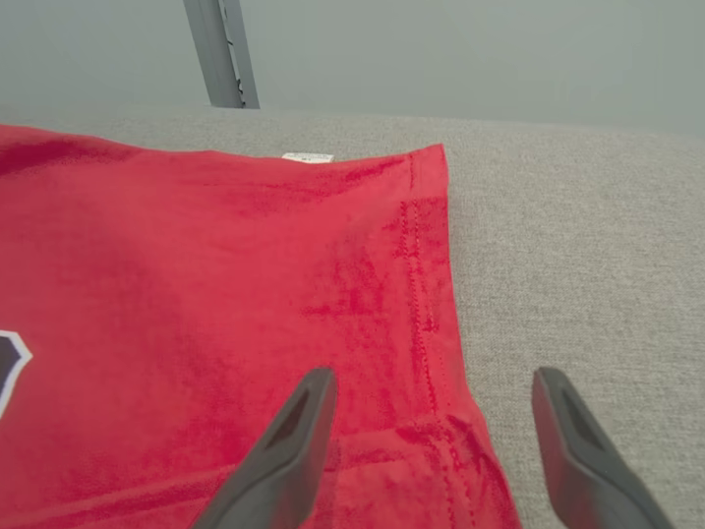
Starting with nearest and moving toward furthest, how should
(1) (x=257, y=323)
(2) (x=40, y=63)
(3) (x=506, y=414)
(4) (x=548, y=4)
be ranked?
(3) (x=506, y=414) → (1) (x=257, y=323) → (4) (x=548, y=4) → (2) (x=40, y=63)

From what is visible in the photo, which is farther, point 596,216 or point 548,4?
point 548,4

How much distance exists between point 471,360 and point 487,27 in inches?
20.62

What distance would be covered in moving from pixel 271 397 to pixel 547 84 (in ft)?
1.881

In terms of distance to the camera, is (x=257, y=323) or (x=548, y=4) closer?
(x=257, y=323)

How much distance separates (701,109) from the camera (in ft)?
1.848

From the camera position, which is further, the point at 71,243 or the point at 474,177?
the point at 474,177

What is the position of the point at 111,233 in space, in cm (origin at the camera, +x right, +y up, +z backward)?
(-9.3, 1.1, -20.8)

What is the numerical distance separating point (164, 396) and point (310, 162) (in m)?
0.152

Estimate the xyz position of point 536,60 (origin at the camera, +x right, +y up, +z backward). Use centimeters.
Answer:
(21.5, 23.8, -57.9)

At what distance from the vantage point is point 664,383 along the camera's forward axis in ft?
0.472

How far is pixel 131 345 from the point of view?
167 millimetres

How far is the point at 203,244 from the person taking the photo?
0.680 feet

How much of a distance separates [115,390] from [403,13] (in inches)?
21.64

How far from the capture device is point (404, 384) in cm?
14.5

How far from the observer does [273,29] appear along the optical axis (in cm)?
62.3

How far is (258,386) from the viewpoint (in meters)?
0.149

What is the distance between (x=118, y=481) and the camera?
0.421 ft

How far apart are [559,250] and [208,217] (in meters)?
0.151

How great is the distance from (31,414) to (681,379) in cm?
20.1

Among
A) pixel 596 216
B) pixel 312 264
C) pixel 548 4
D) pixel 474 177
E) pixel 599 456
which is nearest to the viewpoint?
pixel 599 456

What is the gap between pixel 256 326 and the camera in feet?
0.559

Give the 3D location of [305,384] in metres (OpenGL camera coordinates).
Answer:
(-0.010, -0.024, -0.098)
